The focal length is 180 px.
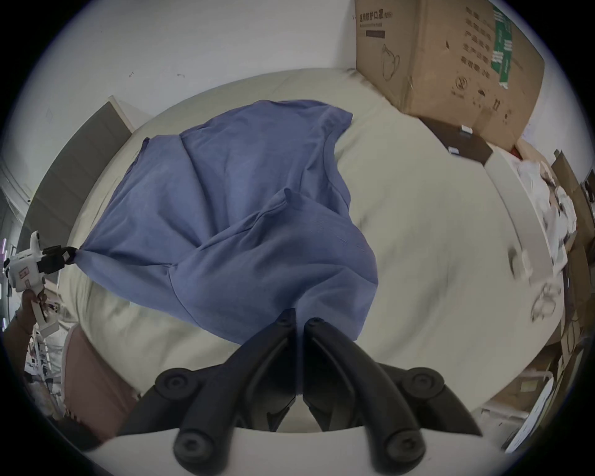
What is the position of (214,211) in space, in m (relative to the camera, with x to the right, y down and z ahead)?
(-0.113, -0.037, 0.223)

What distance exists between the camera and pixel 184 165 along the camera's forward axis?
0.845 feet

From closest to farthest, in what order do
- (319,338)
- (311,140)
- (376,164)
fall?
(319,338) < (376,164) < (311,140)

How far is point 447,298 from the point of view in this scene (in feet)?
0.453

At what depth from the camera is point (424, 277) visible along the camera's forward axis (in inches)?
6.04

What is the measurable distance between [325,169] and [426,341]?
237 mm

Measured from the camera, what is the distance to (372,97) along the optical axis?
0.363 meters

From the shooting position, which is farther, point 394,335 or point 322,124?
point 322,124

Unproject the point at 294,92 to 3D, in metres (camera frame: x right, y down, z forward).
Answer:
(-0.007, -0.427, 0.402)

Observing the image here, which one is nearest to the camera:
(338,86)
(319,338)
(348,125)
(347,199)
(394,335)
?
(319,338)

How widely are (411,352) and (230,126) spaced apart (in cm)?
46.7

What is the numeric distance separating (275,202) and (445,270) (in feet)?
0.684

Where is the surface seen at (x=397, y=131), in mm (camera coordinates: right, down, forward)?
(201, -215, 273)

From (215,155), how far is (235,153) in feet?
0.149

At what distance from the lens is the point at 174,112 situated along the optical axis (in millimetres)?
574

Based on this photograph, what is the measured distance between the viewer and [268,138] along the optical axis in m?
0.271

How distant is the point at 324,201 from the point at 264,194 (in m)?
0.075

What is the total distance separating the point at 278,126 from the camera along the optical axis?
0.941 ft

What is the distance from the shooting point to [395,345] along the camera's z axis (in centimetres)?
13.0

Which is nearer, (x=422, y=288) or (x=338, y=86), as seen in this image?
(x=422, y=288)

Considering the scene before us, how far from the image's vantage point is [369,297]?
151 millimetres

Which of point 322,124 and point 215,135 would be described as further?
point 215,135

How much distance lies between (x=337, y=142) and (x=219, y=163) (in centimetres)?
20.1
